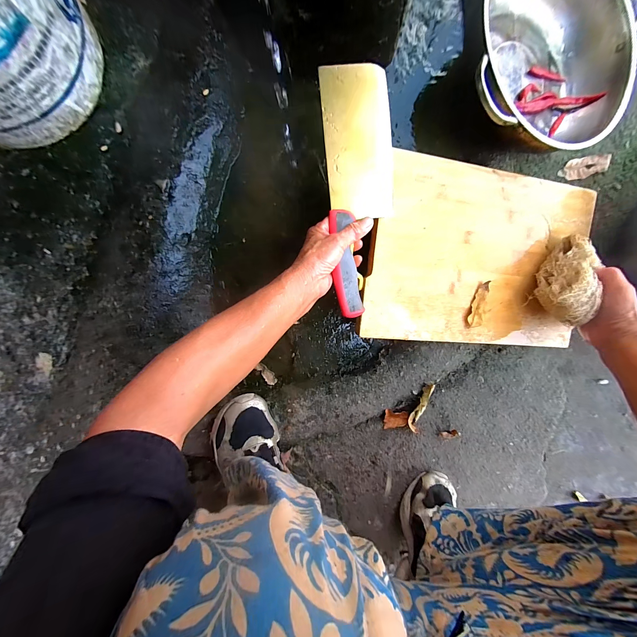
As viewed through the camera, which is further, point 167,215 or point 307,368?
point 307,368

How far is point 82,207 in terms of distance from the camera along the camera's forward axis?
0.412m

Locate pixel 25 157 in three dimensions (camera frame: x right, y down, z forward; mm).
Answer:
(-436, -240, 402)

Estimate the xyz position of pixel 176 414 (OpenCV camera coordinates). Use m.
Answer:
(-0.111, 0.075, 0.211)

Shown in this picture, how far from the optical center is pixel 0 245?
1.336 ft

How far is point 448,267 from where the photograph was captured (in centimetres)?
40.3

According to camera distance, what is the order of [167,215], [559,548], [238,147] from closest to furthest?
[559,548]
[167,215]
[238,147]

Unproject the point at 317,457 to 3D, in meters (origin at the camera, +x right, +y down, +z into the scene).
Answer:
(-0.002, 0.249, 0.483)

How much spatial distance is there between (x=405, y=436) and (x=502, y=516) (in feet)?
0.533

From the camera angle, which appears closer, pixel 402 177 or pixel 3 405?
pixel 402 177

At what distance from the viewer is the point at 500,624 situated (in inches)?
9.50

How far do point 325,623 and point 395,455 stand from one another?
443 millimetres

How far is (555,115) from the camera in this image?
43.5 centimetres

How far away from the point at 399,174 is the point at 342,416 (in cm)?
38.2

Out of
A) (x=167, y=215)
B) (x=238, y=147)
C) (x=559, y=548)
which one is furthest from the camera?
(x=238, y=147)

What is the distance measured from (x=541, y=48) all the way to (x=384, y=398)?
1.996 ft

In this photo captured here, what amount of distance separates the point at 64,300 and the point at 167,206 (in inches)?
8.71

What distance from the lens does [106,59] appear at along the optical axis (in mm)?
402

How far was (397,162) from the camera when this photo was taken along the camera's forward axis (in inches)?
14.29

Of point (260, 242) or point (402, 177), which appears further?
point (260, 242)

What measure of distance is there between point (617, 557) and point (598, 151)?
1.880ft

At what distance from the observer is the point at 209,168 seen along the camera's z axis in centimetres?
40.7

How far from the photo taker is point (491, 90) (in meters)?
0.325
